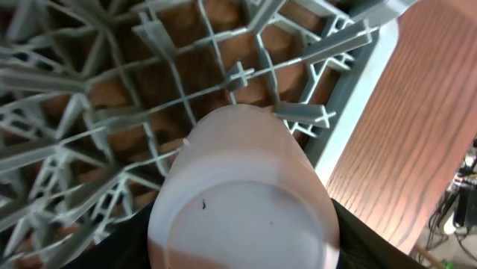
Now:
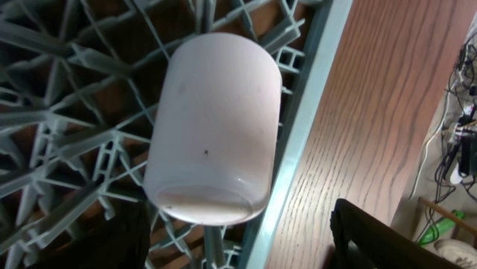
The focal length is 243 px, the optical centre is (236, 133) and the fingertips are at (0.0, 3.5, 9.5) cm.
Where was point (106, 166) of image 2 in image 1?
[107, 205]
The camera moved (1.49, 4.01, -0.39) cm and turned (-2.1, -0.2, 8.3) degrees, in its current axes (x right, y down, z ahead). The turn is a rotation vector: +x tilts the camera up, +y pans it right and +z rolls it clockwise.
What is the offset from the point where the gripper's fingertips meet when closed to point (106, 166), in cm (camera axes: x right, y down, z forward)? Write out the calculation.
Same point in image 1: (107, 205)
Lens distortion: small
Without the rotation = (107, 205) rotated by (2.1, 0.2, -8.3) degrees = (120, 213)
Disparity in y = 213 - 166 = 47 px
Pixels from centre = 213 - 133 = 80 px
Depth = (focal length * move down - pixels from centre * move ahead) / disparity = (243 * 4.01 - 80 * (-0.39)) / 47 = (974.43 - (-31.2)) / 47 = 1005.63 / 47 = 21.4 cm
Right of the camera = (x - centre x) * depth / focal length = (106 - 236) * 21.4 / 243 = -11.4 cm
Down from the camera = (y - centre y) * depth / focal length = (166 - 133) * 21.4 / 243 = 2.9 cm
From the fingertips = (right, down, depth) - fingertips = (-11.4, 2.9, 21.4) - (0.0, 3.5, 9.5) = (-11.4, -0.6, 11.9) cm
Would closing now pinch that exact spot? no
